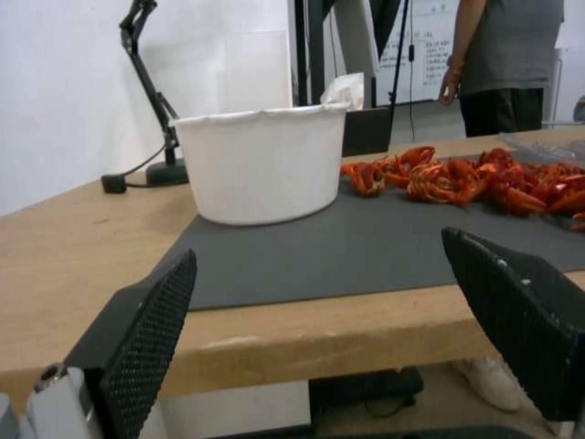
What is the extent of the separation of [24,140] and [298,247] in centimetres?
89.1

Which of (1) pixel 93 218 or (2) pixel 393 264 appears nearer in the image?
(2) pixel 393 264

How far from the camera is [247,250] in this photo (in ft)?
0.978

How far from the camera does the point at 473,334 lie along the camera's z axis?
0.186m

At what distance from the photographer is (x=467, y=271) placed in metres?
0.103

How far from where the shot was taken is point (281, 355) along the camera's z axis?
0.185 metres

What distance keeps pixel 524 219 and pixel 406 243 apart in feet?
0.449

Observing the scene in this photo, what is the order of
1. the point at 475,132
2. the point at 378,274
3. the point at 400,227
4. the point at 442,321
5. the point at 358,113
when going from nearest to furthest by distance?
the point at 442,321 < the point at 378,274 < the point at 400,227 < the point at 358,113 < the point at 475,132

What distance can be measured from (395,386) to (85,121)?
3.975 ft

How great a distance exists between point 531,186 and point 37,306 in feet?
1.605

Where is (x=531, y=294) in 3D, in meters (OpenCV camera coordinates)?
(0.062, 0.014, 0.076)

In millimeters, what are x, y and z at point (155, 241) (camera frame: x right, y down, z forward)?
(-161, 18, 350)

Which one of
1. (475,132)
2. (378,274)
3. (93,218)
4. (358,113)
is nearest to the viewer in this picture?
(378,274)

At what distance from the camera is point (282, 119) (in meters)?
0.310

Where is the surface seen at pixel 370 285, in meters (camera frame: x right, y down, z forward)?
(0.060, 0.036, 0.226)

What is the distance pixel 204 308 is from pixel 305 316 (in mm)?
75

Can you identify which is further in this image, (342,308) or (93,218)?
(93,218)

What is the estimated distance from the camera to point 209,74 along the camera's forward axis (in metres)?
0.763

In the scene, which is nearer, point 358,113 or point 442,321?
point 442,321

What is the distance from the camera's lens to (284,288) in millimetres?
233

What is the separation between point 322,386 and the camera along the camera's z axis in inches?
45.59

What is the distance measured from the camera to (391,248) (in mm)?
281

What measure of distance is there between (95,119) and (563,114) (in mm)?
3333
